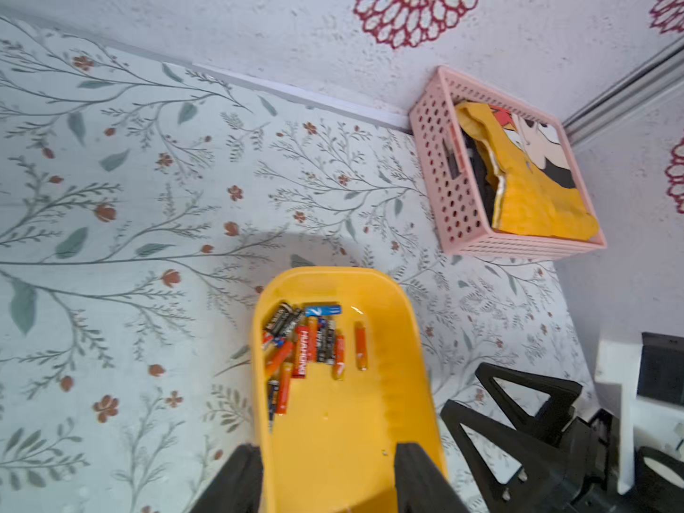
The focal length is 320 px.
How much more forward travel do the fingers need to be level with the orange battery at [359, 325]? Give it in cm.
Answer:
22.6
State the lateral offset of the blue battery at [316, 310] with respect to the gripper tips. Give it in cm. Use signs: + is right.
Answer:
-2.2
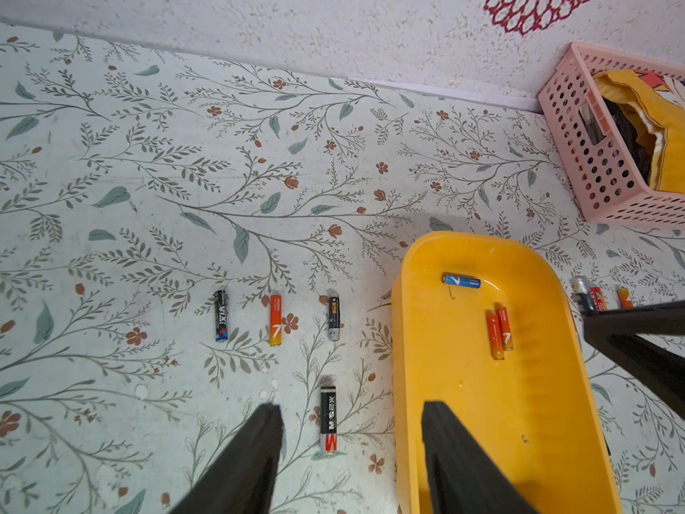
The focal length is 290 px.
How much more forward travel do the fingers need to be level with the shallow yellow-orange plastic storage box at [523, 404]? Give it in cm.
Answer:
12.8
State the lateral offset of the blue battery with respect to the gripper tips. Give it in cm. Use signs: + is right.
Answer:
9.7
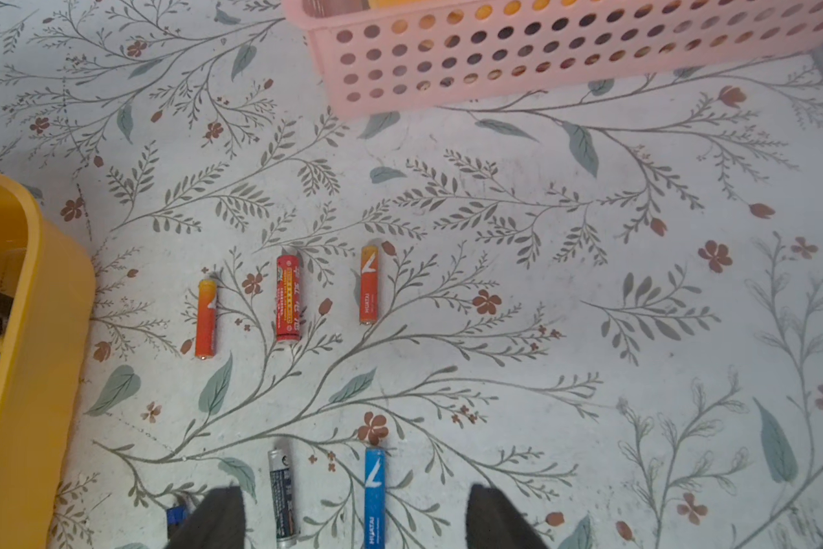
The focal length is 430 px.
How much more forward travel do the fingers need to be level with the red battery at [288, 263]? Give it in cm.
Answer:
16.7
State the lateral offset of the orange battery at [206, 320] with respect to the gripper tips. Give it in cm. Positive means right.
Answer:
-8.8
